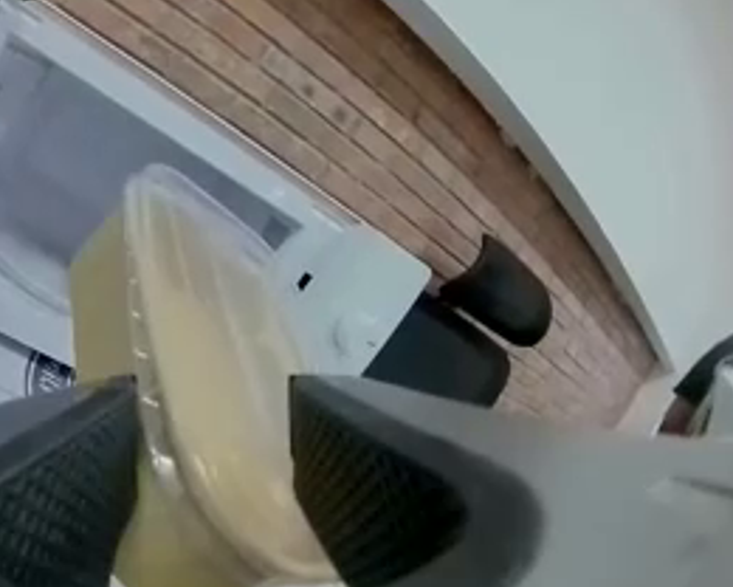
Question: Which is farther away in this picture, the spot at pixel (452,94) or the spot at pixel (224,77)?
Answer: the spot at pixel (452,94)

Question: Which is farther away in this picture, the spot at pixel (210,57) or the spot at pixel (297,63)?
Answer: the spot at pixel (297,63)

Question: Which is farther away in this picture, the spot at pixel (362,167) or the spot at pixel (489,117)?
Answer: the spot at pixel (489,117)

